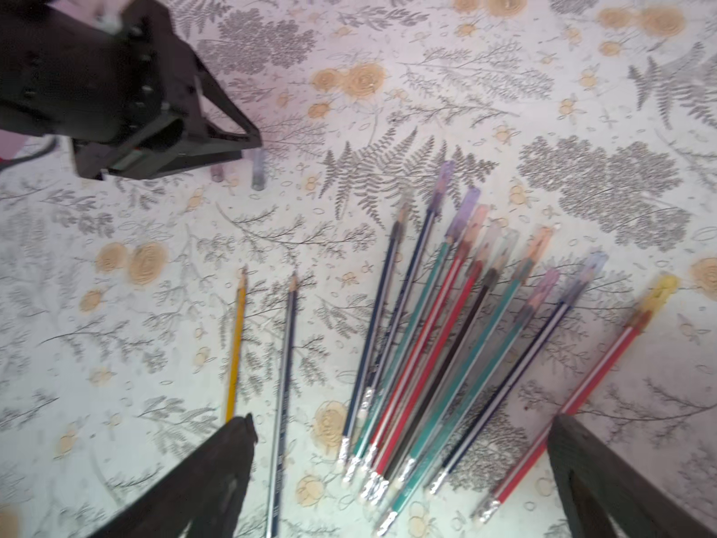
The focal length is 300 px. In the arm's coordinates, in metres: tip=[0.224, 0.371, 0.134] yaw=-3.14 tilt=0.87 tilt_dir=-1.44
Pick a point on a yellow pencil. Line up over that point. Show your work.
Yellow pencil: at (241, 288)
Going straight down, the gripper lands at: (425, 419)
Gap right in the image ≈ -0.149 m
Gap up in the image ≈ 0.088 m
Image right, in the arm's axes = (cos(yaw), sin(yaw)) = (cos(-3.14), sin(-3.14)) = (-1.000, -0.002)
Image up, in the arm's axes = (-sin(yaw), cos(yaw)) = (0.002, -1.000)
Move = gap right × image right + gap up × image up = -0.149 × (-1.000, -0.002) + 0.088 × (0.002, -1.000) = (0.149, -0.088) m
Goal = tip + move = (0.224, 0.371) + (0.149, -0.088) = (0.373, 0.283) m
Distance to move = √(0.149² + (-0.088)²) = 0.173 m
Lined up to begin with (within 0.02 m)? 0.173 ≥ 0.02, so no
